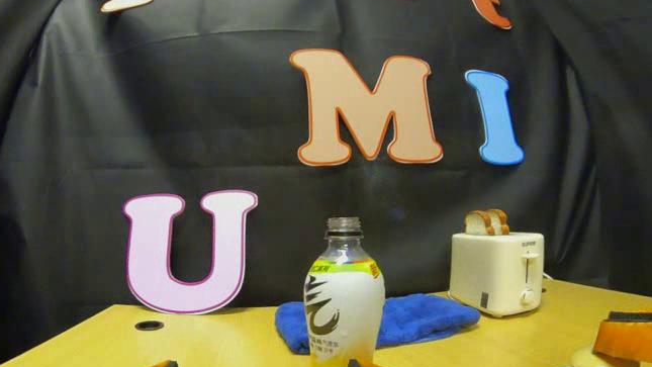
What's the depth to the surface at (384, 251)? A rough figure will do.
Measured from the camera, the surface at (384, 251) is 70 cm away.
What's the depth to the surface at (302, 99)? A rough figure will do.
Measured from the camera, the surface at (302, 99) is 72 cm away.
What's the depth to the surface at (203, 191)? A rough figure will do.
Measured from the camera, the surface at (203, 191) is 65 cm away.
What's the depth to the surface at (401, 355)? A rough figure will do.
Measured from the camera, the surface at (401, 355) is 38 cm away.
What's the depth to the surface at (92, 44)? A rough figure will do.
Measured from the camera, the surface at (92, 44) is 63 cm away.
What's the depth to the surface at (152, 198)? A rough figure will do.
Measured from the camera, the surface at (152, 198) is 63 cm away.
